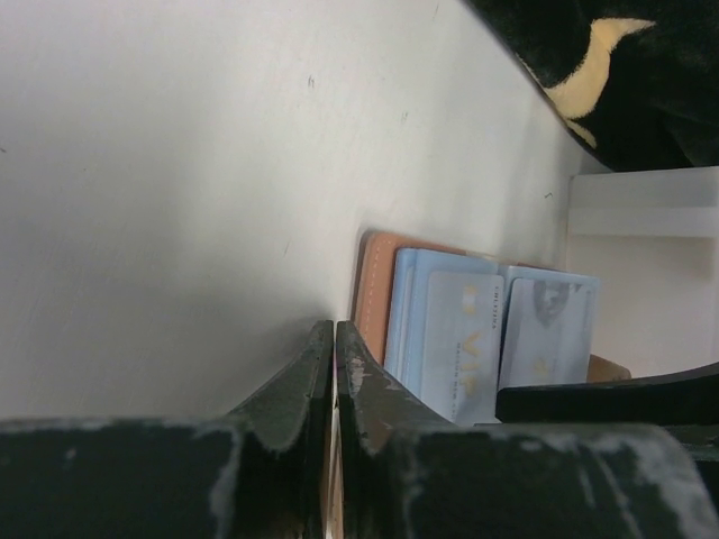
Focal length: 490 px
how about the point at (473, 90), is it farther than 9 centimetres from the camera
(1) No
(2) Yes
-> (2)
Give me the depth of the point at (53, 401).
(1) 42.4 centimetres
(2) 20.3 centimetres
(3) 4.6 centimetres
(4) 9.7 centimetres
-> (4)
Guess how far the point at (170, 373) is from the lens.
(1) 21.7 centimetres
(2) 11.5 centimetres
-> (2)
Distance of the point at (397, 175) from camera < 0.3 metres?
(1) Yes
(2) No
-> (1)
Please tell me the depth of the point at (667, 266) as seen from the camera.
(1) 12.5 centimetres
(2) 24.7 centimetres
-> (2)
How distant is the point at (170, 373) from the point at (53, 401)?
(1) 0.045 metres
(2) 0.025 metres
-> (2)
